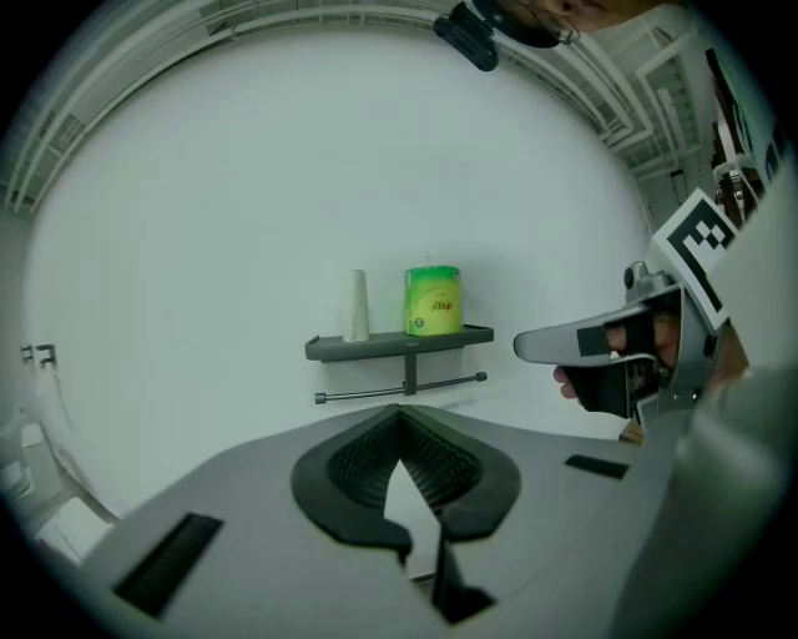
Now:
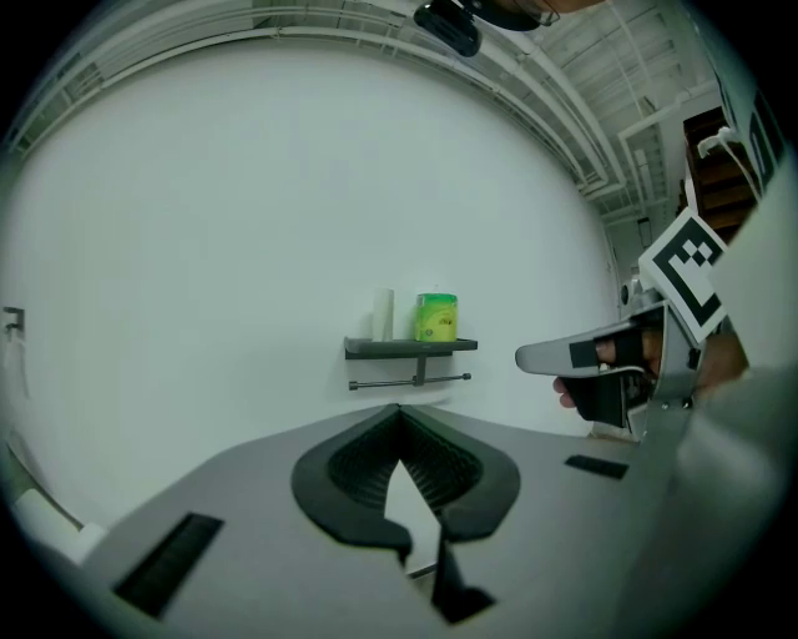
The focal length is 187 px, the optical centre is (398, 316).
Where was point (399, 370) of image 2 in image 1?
[387, 372]
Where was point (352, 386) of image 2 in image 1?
[318, 399]
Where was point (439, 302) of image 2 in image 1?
[430, 279]
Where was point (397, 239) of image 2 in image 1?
[374, 204]
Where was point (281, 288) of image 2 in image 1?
[243, 287]
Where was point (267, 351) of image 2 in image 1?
[238, 357]
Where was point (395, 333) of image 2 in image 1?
[376, 326]
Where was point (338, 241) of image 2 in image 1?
[300, 220]
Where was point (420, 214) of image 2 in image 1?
[404, 169]
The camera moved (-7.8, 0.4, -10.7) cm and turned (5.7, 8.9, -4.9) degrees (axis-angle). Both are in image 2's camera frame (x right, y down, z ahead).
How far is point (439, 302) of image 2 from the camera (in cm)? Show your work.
In image 1: (430, 279)
Lens distortion: small
Without the rotation = (430, 279) rotated by (-5.7, -8.9, 4.9) degrees = (403, 300)
Parallax in x = 403 - 439 = -36 px
Pixels from centre = 403 - 398 = 5 px
Depth = (focal length × move right - pixels from centre × move ahead) / parallax = (187 × (-7.8) - 5 × (-10.7)) / (-36) = (-1458.6 - (-53.5)) / (-36) = -1405.1 / (-36) = 39.0 cm
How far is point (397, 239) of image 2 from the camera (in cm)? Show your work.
In image 1: (374, 204)
Lens distortion: too large to triangulate
Depth by eye ≈ 44.8 cm
